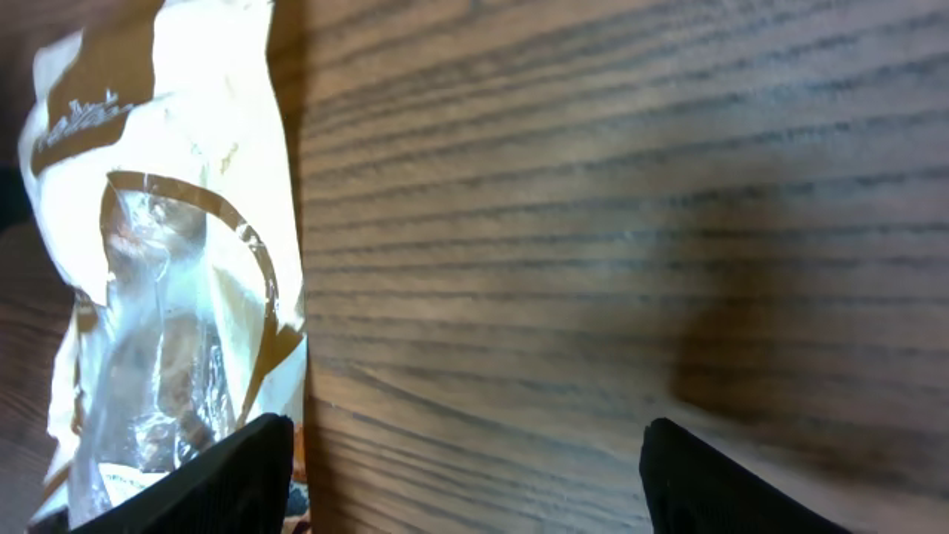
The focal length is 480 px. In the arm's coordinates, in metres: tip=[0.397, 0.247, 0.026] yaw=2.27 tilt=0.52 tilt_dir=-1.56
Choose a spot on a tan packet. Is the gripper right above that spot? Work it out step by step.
Tan packet: pixel (156, 171)
Spot straight below the gripper: (521, 387)
Gap right in the image ~ -0.131 m
Gap up in the image ~ 0.059 m
Image right, in the arm's axes = (cos(yaw), sin(yaw)) = (cos(2.27), sin(2.27)) = (-0.644, 0.765)
Image up, in the arm's axes = (-sin(yaw), cos(yaw)) = (-0.765, -0.644)
Move = gap right * image right + gap up * image up = -0.131 * (-0.644, 0.765) + 0.059 * (-0.765, -0.644) = (0.039, -0.138) m
Target = tip + move = (0.397, 0.247) + (0.039, -0.138) = (0.436, 0.109) m
Distance to move = sqrt(0.039**2 + (-0.138)**2) = 0.143 m
Lined up (within 0.02 m)? 0.143 >= 0.02, so no
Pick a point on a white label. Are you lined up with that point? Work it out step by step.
White label: pixel (126, 481)
Spot straight below the gripper: (521, 387)
Gap right in the image ~ -0.148 m
Gap up in the image ~ -0.055 m
Image right, in the arm's axes = (cos(yaw), sin(yaw)) = (cos(2.27), sin(2.27)) = (-0.644, 0.765)
Image up, in the arm's axes = (-sin(yaw), cos(yaw)) = (-0.765, -0.644)
Move = gap right * image right + gap up * image up = -0.148 * (-0.644, 0.765) + (-0.055) * (-0.765, -0.644) = (0.137, -0.078) m
Target = tip + move = (0.397, 0.247) + (0.137, -0.078) = (0.534, 0.169) m
Distance to move = sqrt(0.137**2 + (-0.078)**2) = 0.158 m
Lined up (within 0.02 m)? 0.158 >= 0.02, so no
